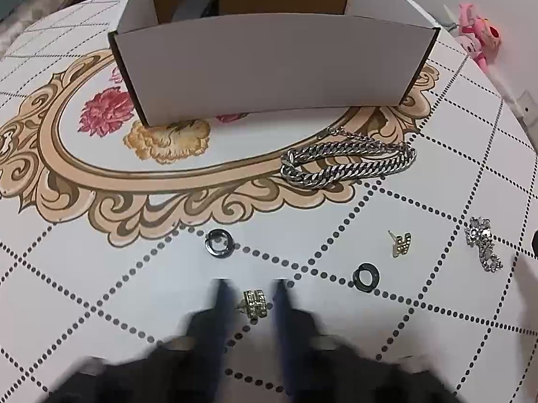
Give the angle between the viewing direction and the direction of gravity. 26°
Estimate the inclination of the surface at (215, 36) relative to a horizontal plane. 89°
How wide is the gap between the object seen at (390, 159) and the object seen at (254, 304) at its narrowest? 5.8 centimeters
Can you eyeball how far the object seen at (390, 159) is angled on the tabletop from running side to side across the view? 15°
